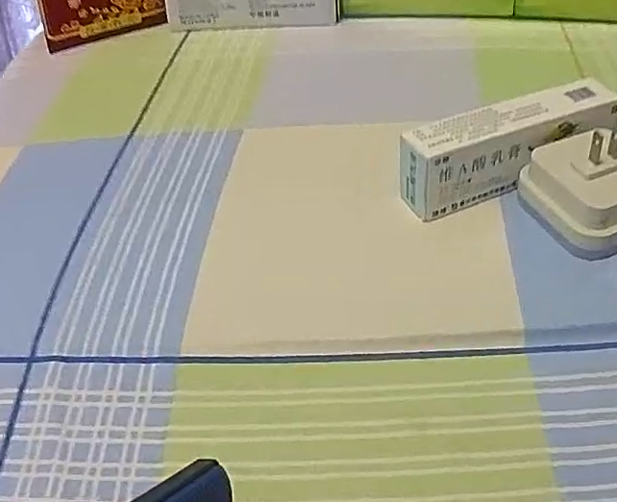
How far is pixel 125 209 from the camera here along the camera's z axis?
1.231ft

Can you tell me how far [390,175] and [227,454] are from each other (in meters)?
0.180

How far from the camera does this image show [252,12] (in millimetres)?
518

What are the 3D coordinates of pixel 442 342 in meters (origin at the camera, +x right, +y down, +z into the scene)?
(0.055, 0.038, 0.290)

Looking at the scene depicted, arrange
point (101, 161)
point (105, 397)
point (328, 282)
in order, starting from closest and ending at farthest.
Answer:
point (105, 397) → point (328, 282) → point (101, 161)

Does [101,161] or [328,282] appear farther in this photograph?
[101,161]

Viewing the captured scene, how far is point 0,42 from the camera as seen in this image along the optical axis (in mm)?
1432

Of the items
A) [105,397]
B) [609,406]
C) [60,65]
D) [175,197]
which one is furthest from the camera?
[60,65]

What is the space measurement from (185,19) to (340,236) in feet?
0.891

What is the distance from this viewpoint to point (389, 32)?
0.504m

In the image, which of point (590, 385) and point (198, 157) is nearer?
point (590, 385)

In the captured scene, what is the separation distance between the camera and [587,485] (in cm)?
23.2

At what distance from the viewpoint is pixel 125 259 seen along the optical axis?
0.346 metres

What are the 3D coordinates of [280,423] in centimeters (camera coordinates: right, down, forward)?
(-1.2, 6.5, 26.8)

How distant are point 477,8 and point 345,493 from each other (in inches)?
15.53

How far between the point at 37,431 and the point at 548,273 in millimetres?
233

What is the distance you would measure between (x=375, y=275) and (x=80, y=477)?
6.11 inches

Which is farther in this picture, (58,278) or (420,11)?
(420,11)

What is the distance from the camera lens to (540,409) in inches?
10.23

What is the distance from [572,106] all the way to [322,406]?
0.661ft

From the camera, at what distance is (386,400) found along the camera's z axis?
0.271 meters

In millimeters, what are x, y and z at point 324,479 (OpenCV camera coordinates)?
(4, 81, 248)

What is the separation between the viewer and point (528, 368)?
275 mm
